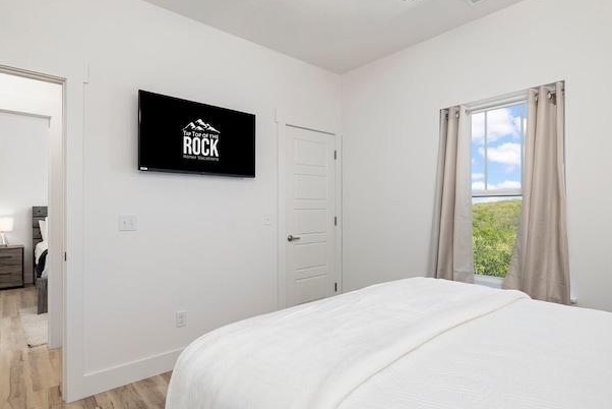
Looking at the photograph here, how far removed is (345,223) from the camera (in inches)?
155

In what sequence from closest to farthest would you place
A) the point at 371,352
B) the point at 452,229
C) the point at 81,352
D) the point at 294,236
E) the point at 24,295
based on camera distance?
the point at 371,352
the point at 81,352
the point at 452,229
the point at 294,236
the point at 24,295

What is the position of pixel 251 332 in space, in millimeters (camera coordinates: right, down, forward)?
(-194, 453, 1250)

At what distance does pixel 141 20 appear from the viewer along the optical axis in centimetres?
257

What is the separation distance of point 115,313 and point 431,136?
291 centimetres

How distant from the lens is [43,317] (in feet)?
12.7

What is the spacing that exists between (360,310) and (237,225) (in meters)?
1.81

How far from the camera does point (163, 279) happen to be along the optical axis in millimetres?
2654

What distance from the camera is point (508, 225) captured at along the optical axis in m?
2.87

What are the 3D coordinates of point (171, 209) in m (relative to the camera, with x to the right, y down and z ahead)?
(-1.04, 0.03, 2.70)

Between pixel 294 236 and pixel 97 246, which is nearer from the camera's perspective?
pixel 97 246

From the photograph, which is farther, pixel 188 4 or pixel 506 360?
pixel 188 4

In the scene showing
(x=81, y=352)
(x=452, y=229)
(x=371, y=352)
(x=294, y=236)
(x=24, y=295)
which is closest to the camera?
(x=371, y=352)

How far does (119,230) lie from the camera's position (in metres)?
2.46

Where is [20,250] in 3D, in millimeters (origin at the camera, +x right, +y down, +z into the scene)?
(-4295, 696, 5249)

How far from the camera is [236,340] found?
1.19m

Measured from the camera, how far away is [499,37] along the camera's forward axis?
2753 millimetres

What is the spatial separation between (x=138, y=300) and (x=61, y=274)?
107 cm

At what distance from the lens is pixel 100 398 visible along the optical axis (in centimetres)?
228

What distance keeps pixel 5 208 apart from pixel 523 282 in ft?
22.7

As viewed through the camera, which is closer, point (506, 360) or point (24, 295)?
point (506, 360)

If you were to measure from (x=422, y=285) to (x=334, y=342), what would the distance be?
1.00 m

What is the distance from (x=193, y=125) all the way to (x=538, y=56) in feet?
8.55
